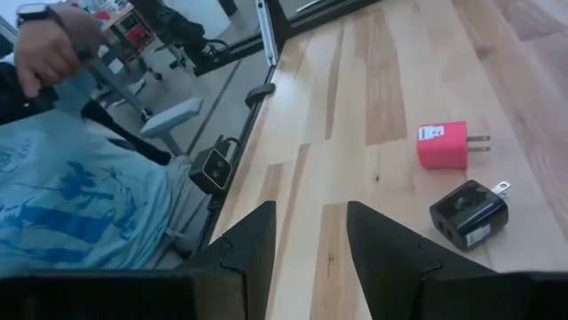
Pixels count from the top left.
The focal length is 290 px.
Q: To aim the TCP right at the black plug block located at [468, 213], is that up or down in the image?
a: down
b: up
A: a: down
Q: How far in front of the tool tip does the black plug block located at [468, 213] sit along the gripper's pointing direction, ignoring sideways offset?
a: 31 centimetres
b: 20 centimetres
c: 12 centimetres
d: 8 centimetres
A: d: 8 centimetres
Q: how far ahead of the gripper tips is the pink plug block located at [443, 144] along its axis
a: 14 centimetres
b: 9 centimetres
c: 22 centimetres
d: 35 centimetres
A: a: 14 centimetres
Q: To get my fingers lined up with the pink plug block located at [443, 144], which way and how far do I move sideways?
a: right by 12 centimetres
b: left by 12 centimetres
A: a: right by 12 centimetres
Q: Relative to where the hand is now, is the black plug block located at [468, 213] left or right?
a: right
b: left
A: a: right
